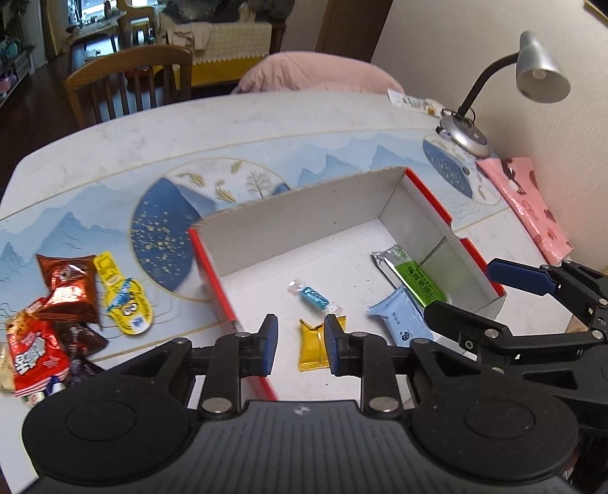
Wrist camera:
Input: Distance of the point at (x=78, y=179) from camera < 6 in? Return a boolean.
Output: false
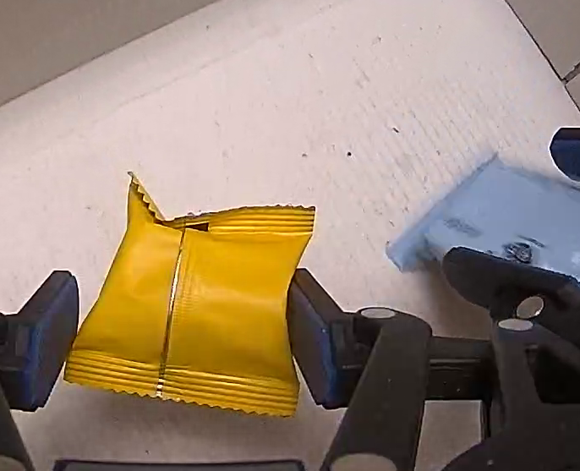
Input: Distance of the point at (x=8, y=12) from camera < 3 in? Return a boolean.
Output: false
